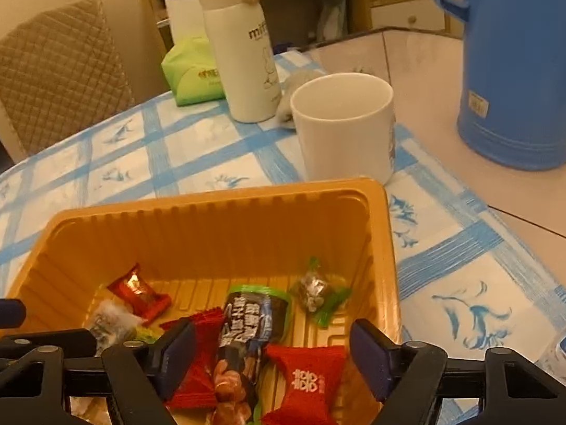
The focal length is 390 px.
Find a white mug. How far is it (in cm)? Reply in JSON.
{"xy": [345, 127], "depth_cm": 27.5}
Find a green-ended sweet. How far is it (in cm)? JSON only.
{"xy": [319, 292], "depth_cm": 25.0}
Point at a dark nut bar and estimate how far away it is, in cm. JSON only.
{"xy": [248, 347], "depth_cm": 23.1}
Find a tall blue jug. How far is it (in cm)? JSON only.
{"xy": [519, 28], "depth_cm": 24.2}
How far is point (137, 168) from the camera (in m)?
0.455
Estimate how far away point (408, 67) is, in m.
0.503
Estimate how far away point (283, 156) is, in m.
0.399
